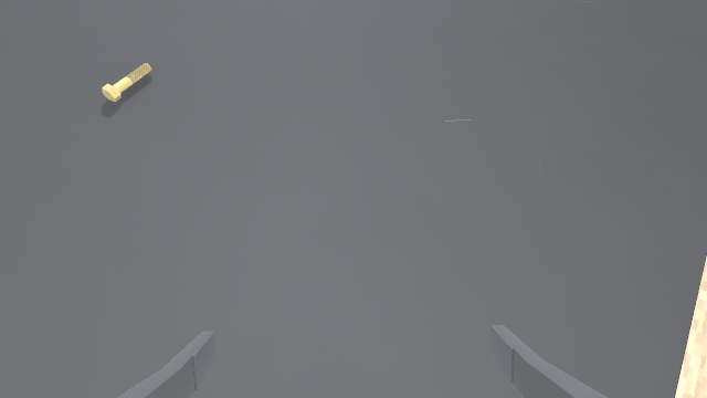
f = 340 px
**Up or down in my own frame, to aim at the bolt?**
up

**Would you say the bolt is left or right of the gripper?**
left

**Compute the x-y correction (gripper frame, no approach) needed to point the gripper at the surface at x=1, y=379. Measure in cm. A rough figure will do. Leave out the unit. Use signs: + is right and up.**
-14, -2

